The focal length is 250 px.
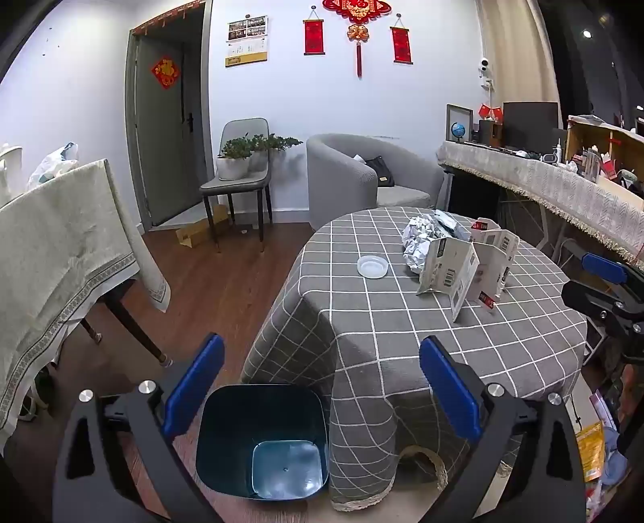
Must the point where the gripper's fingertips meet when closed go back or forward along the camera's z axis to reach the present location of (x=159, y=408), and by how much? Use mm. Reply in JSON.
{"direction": "back", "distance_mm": 74}

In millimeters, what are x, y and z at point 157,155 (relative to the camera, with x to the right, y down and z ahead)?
(-1579, -1079, 1853)

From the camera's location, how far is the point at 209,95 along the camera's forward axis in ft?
4.474

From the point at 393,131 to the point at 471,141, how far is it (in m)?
0.649

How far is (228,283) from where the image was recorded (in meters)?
1.189

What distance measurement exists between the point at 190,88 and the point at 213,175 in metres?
1.411

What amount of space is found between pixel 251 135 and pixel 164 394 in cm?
171.9

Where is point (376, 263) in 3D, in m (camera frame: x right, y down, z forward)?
(0.077, -0.004, 0.332)

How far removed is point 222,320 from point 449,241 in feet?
3.088

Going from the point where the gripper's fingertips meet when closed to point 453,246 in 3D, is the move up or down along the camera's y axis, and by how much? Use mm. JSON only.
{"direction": "up", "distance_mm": 57}

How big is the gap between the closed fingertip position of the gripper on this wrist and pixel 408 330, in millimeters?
128

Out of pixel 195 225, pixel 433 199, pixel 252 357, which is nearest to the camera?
pixel 252 357

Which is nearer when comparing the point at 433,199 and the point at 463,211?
the point at 433,199

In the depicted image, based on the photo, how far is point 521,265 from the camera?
319mm

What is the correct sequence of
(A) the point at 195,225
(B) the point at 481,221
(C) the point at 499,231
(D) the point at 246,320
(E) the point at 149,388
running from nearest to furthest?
(E) the point at 149,388
(C) the point at 499,231
(B) the point at 481,221
(D) the point at 246,320
(A) the point at 195,225

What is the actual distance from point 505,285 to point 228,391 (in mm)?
506

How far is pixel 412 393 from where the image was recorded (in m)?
0.172

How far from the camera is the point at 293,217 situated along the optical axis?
73.08 inches

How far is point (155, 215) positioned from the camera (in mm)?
2016

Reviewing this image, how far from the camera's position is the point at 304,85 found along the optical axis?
1.362 m

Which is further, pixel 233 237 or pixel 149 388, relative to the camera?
pixel 233 237

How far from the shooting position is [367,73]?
4.274 ft

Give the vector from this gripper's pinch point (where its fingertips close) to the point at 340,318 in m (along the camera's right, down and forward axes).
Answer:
(0.020, 0.017, 0.109)

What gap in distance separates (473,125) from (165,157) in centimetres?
280.0

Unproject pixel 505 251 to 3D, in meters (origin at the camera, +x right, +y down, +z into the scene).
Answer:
(0.239, -0.019, 0.252)

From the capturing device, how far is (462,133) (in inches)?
54.63
